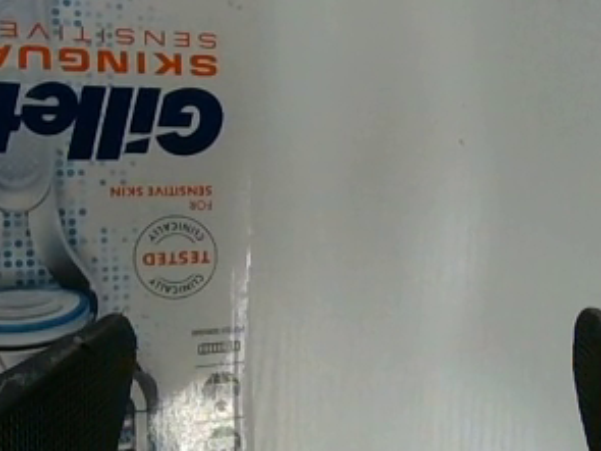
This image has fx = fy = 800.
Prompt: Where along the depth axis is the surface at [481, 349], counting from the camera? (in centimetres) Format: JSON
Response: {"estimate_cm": 28.8}

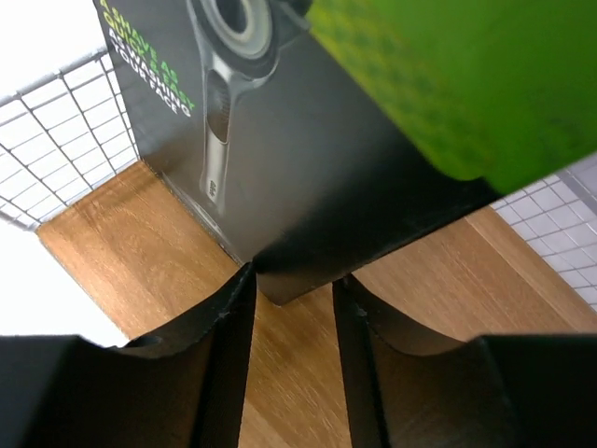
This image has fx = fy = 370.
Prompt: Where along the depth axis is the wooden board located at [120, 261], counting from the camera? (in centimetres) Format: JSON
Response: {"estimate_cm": 16.1}

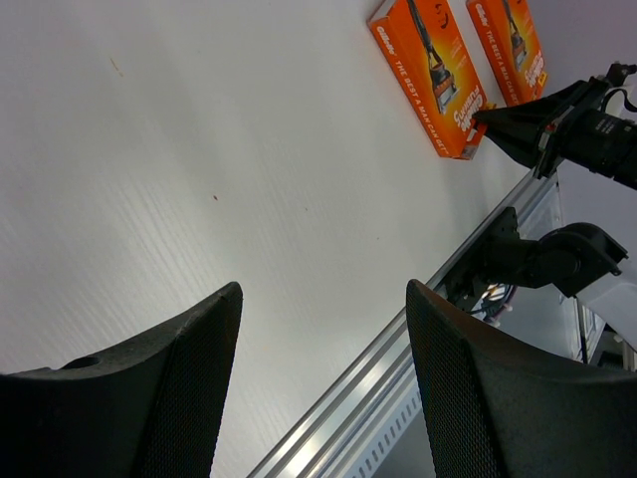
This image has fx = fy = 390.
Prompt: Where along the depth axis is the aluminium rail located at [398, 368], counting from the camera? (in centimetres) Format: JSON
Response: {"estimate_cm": 43.3}

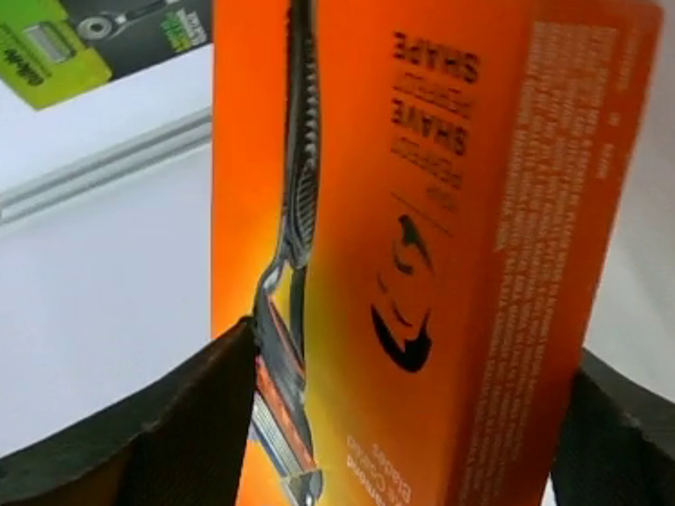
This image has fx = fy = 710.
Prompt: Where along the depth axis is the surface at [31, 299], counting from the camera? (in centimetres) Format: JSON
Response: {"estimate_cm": 86.3}

